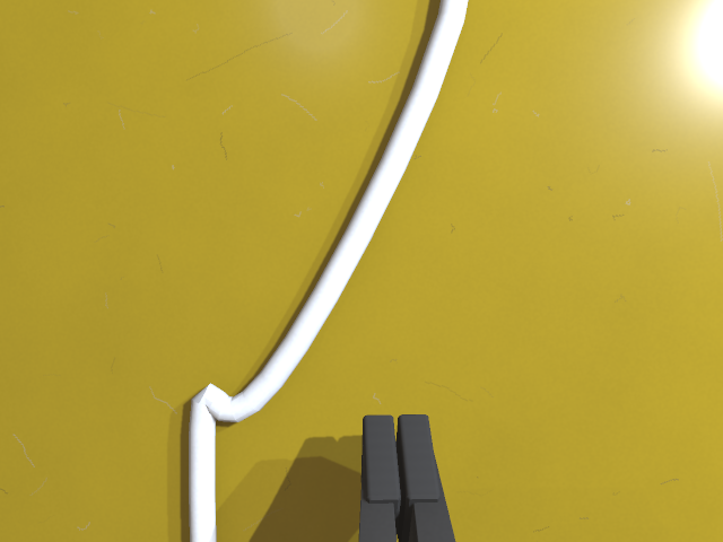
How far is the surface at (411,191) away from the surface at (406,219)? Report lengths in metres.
0.006 m.
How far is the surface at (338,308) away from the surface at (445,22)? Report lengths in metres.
0.062 m.
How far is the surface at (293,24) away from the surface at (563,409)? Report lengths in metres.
0.098 m.
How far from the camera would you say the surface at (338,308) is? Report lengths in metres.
0.126 m.
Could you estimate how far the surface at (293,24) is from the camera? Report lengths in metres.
0.125 m.
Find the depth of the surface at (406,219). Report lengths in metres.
0.124 m.
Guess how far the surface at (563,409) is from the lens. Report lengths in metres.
0.123 m.
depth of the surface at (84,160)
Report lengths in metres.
0.130 m.
